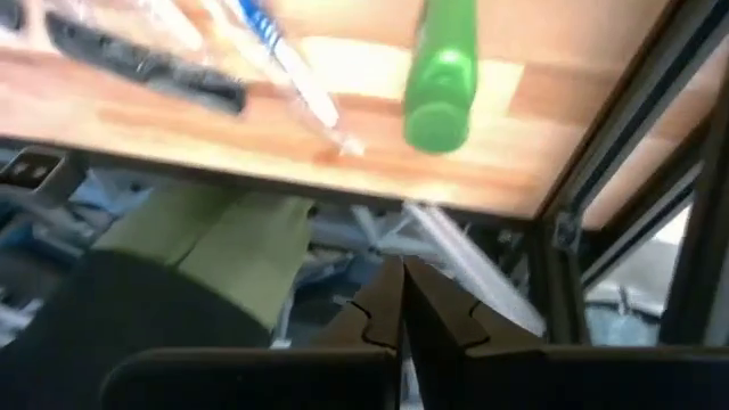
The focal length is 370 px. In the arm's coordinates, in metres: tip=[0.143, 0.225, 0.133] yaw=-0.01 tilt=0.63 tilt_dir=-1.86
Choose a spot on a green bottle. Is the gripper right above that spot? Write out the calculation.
Green bottle: at (444, 70)
Spot straight below the gripper: (424, 160)
Gap right in the image ≈ 0.002 m
Gap up in the image ≈ 0.024 m
Image right, in the arm's axes = (cos(yaw), sin(yaw)) = (cos(-0.01), sin(-0.01)) = (1.000, -0.010)
Image up, in the arm's axes = (-sin(yaw), cos(yaw)) = (0.010, 1.000)
Move = gap right × image right + gap up × image up = 0.002 × (1.000, -0.010) + 0.024 × (0.010, 1.000) = (0.002, 0.024) m
New position = tip + move = (0.143, 0.225) + (0.002, 0.024) = (0.145, 0.249) m
Distance to move = √(0.002² + 0.024²) = 0.024 m
Lined up (within 0.02 m)? 0.024 ≥ 0.02, so no
